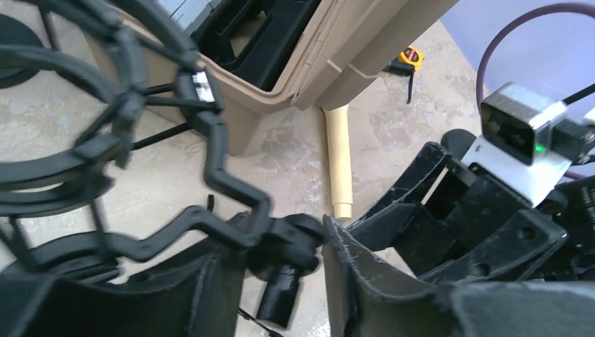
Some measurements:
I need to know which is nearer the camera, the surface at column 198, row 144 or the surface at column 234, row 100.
the surface at column 234, row 100
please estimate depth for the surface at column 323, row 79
approximately 8.9 in
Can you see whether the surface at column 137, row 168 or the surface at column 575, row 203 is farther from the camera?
the surface at column 137, row 168
